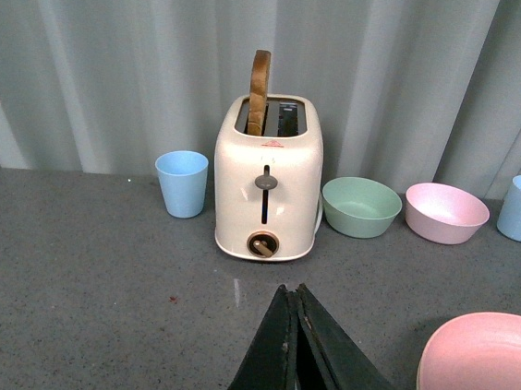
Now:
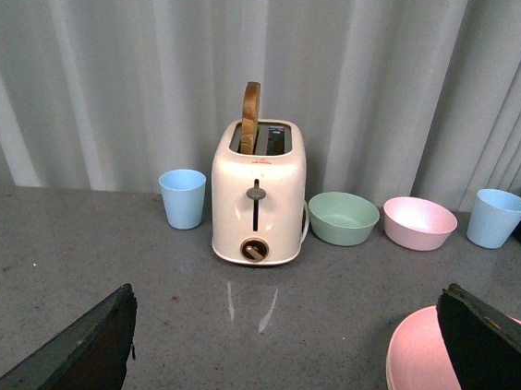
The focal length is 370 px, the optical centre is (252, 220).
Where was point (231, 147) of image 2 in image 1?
[237, 127]
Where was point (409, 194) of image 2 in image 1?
[432, 179]
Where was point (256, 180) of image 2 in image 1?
[266, 166]
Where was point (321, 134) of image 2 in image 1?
[336, 112]
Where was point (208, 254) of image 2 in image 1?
[210, 246]
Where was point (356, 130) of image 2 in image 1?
[376, 108]
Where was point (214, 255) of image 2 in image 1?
[218, 249]
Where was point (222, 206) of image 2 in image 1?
[226, 196]
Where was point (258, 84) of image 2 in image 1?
[268, 53]
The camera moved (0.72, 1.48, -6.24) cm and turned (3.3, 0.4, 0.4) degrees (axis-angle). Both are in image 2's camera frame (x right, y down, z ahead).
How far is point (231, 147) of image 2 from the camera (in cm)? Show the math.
Match in image 1: (237, 127)
Lens distortion: small
With the camera's turn undone = (237, 127) rotated by (-3.3, -0.4, -0.4) degrees = (234, 149)
Shift in x = 234 − 231 = 3 px, too small to triangulate
Depth ≈ 52.3 cm
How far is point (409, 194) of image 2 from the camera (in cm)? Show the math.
Match in image 1: (432, 179)
Lens distortion: small
With the camera's turn undone = (432, 179) rotated by (-3.3, -0.4, -0.4) degrees = (428, 199)
Shift in x = 428 − 409 = 19 px
Pixels from centre = 428 − 252 = 176 px
Depth = (focal length × move right − pixels from centre × move ahead) / shift = (370 × 0.72 − 176 × (-6.24)) / 19 = (266.4 − (-1098.24)) / 19 = 1364.64 / 19 = 71.8 cm
